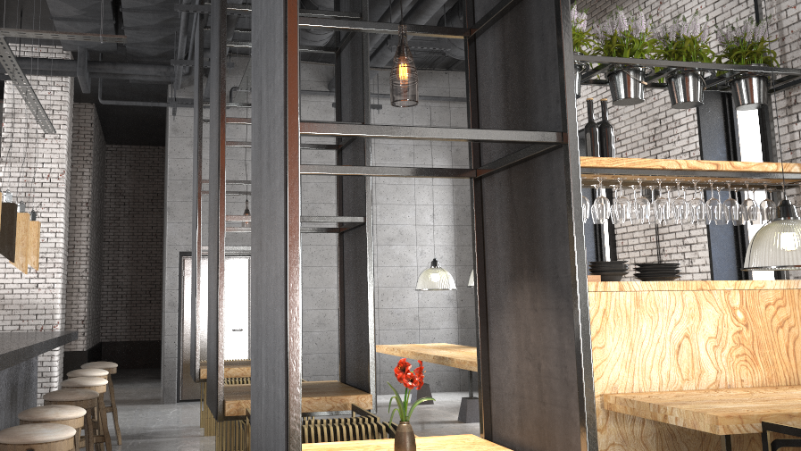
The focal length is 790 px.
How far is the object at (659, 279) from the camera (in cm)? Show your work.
Edge pixels: (634, 277), (679, 276)
Physical size ≈ 30.6 cm
Size in pixels = √((679 − 634)² + (277 − 276)²) = 45 px
Distance from the camera = focal length × physical size ÷ size in pixels = 790 × 30.6 ÷ 45 = 537.2 cm
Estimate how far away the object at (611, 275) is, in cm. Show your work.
Edge pixels: (591, 273), (627, 273)
Physical size ≈ 24.2 cm
Size in pixels = 627 − 591 = 36 px
Distance from the camera = focal length × physical size ÷ size in pixels = 790 × 24.2 ÷ 36 = 531.1 cm
